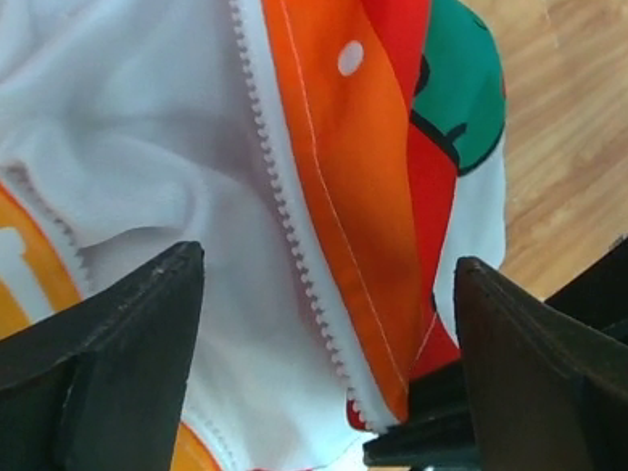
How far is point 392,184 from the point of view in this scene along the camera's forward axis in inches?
5.97

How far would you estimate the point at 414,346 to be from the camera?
6.16 inches

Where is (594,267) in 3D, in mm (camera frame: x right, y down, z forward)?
(61, 7, 136)

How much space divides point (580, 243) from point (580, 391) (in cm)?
32.1

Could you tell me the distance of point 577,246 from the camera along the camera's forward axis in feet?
1.20

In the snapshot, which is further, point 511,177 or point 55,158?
point 511,177

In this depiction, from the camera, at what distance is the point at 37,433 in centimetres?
7.1

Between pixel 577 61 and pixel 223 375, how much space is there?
29.2cm

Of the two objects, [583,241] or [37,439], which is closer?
[37,439]

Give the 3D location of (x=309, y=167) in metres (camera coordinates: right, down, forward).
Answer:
(-0.001, -0.016, 0.151)

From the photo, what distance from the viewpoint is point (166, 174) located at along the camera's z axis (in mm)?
169

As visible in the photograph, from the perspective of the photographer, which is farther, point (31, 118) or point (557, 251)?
point (557, 251)

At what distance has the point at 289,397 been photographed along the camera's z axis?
0.633 feet

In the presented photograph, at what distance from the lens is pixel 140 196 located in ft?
0.55

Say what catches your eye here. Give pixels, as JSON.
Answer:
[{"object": "white zipper teeth", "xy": [266, 137]}]

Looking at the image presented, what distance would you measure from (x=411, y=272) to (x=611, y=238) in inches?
11.36

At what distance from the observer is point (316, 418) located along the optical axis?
0.20m
